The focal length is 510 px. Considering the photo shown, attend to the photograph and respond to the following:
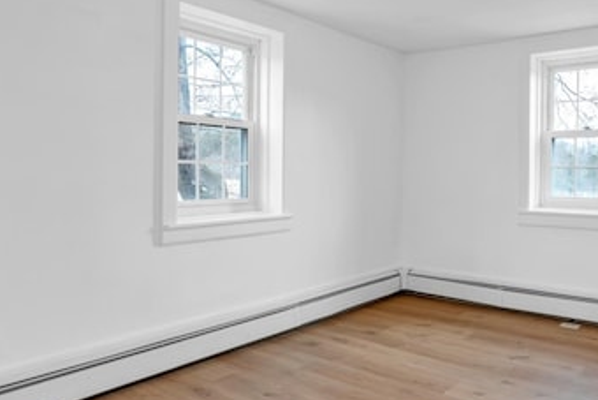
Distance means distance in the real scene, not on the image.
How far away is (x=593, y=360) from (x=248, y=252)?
2426 millimetres

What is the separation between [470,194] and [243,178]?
2.07 m

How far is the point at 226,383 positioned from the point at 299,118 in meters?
1.97

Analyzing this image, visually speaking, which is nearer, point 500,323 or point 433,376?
point 433,376

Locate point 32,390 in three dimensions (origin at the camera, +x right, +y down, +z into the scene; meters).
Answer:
(-1.23, 0.90, 2.81)

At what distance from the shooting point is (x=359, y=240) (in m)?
4.65

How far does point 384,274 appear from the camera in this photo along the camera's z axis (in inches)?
192

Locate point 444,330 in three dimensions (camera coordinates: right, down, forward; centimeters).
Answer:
(113, 100, 383)

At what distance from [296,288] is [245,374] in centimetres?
98

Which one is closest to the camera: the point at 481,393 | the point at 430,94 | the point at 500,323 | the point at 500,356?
the point at 481,393

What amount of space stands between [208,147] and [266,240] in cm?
78

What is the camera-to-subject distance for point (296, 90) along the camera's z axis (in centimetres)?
402

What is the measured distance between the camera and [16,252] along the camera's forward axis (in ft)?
9.14

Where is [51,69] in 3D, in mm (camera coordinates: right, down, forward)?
(-1191, -657, 2841)

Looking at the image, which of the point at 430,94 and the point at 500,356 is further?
the point at 430,94

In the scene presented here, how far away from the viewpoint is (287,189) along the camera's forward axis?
4005 millimetres

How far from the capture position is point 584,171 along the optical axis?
3953 millimetres

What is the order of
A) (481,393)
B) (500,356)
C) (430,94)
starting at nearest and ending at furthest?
(481,393) < (500,356) < (430,94)

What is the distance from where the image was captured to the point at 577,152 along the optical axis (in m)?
3.98

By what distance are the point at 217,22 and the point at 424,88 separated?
218 centimetres

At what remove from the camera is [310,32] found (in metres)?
4.11

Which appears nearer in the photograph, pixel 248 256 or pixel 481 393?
pixel 481 393

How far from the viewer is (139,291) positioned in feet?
10.5
